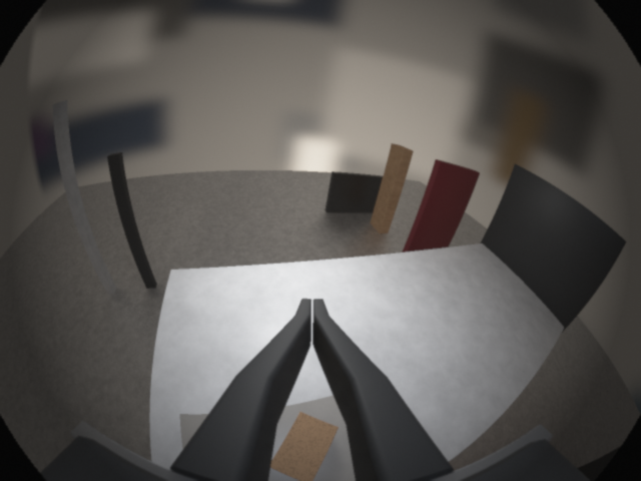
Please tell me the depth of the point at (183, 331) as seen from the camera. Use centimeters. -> Its depth is about 45.4 cm.
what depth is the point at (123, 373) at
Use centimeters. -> Somewhere near 89.5 cm.
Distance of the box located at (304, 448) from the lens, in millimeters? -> Around 254 mm.
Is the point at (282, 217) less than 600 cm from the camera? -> Yep
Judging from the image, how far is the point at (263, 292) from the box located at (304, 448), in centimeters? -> Somewhere around 42.9 cm.
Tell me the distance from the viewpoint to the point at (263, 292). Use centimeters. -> About 61.5 cm.
